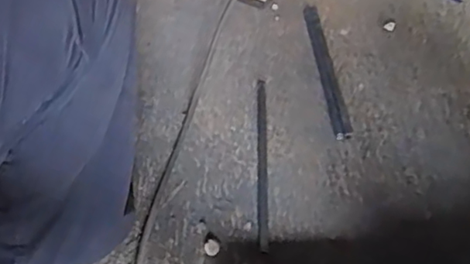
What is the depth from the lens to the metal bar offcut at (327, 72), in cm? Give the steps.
Opposite edges: (308, 4), (344, 138)
True span across the view ~ 21.5 cm
Apparent span = sqrt((344 - 308)**2 + (138 - 4)**2) = 139 px
Focal length ~ 590 px
Depth = focal length * true span / apparent span = 590 * 21.5 / 139 = 91.3 cm
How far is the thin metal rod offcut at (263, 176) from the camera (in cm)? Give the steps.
Opposite edges: (261, 79), (263, 253)
True span across the view ~ 23.8 cm
Apparent span = sqrt((263 - 261)**2 + (253 - 79)**2) = 174 px
Depth = focal length * true span / apparent span = 590 * 23.8 / 174 = 80.7 cm
